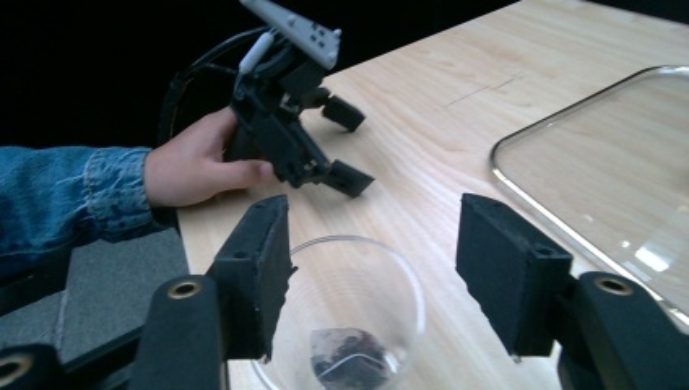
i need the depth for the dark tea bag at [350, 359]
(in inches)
8.1
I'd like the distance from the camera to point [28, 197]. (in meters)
0.275
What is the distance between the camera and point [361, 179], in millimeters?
287
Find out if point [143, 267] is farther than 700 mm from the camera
Yes.
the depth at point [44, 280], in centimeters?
113.5
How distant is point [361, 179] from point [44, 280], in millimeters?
1331
